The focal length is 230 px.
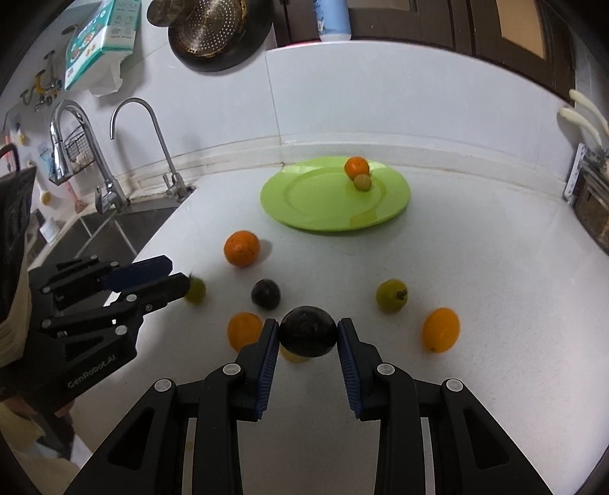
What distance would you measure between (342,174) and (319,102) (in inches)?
5.85

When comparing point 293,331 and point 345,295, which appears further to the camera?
point 345,295

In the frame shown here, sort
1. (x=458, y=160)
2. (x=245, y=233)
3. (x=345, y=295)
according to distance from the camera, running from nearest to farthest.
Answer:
(x=345, y=295) → (x=245, y=233) → (x=458, y=160)

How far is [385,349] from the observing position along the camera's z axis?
0.172m

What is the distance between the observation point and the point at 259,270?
0.819 feet

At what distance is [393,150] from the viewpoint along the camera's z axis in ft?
1.248

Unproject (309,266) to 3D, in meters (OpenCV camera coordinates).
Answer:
(0.002, 0.005, 0.245)

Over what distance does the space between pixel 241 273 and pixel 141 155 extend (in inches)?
21.70

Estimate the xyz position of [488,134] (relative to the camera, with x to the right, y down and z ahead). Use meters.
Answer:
(0.353, -0.249, 0.302)

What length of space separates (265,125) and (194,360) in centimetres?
42.3

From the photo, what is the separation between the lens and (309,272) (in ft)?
0.785

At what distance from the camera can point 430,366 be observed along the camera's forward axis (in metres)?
0.154

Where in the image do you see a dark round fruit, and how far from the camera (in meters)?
[308, 339], 0.103 meters

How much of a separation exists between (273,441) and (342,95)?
1.568 feet

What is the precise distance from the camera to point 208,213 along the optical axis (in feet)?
1.162

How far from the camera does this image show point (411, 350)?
6.57 inches

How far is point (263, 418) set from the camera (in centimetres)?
14.3

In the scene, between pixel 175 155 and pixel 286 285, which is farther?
pixel 175 155
